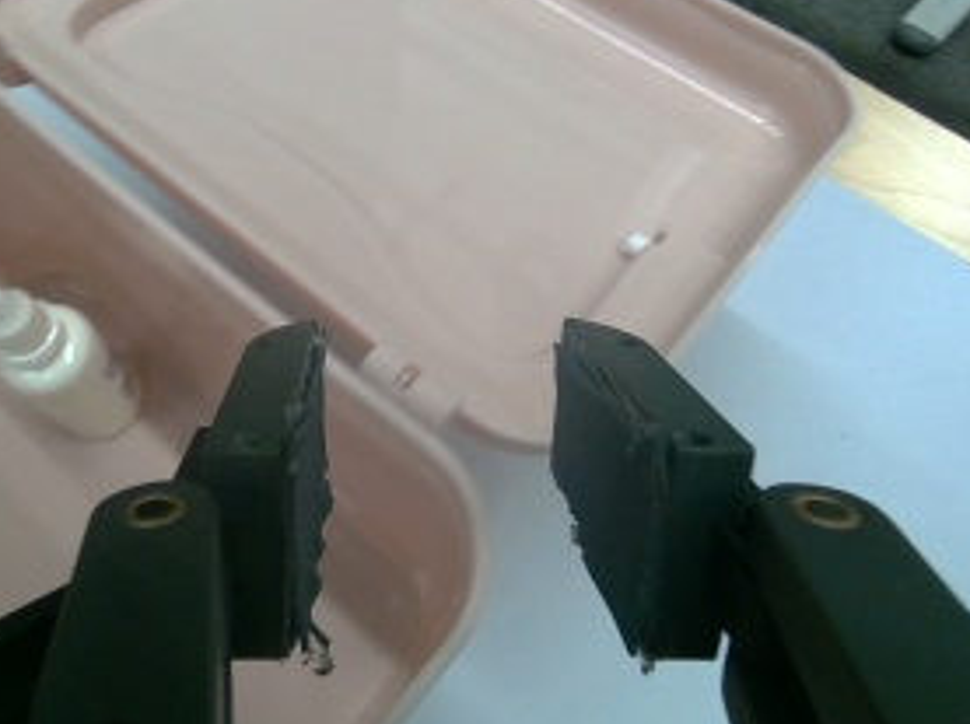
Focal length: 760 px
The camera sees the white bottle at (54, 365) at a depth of 23 cm.
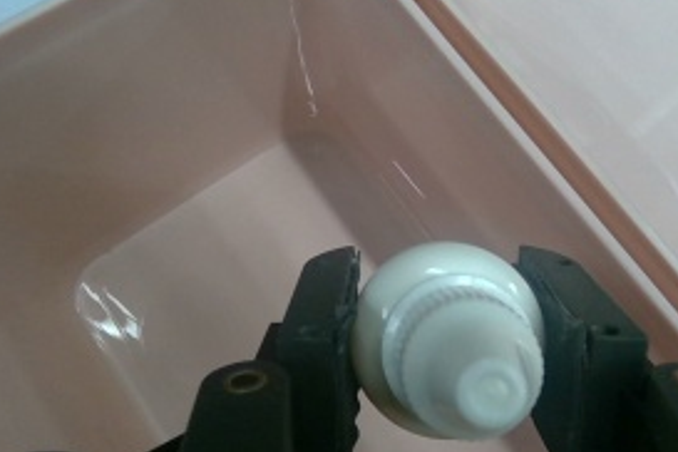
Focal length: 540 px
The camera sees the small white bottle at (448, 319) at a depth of 8 cm.
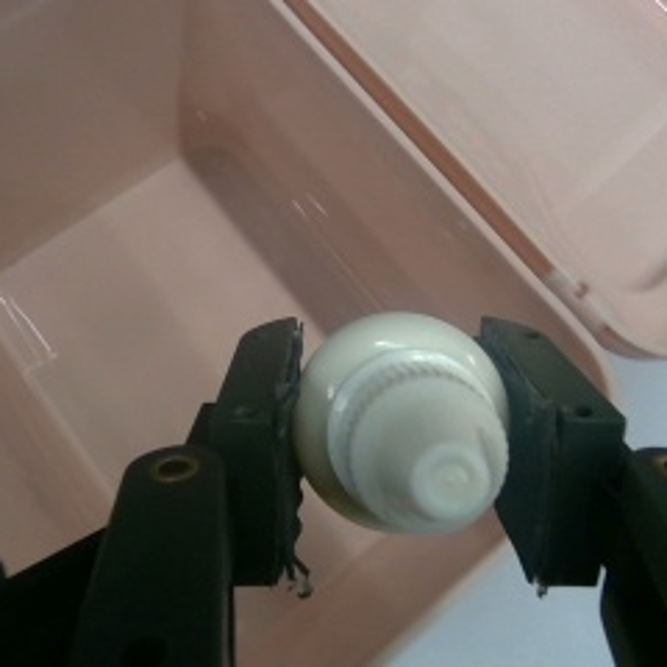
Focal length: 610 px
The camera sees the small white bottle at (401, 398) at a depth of 8 cm.
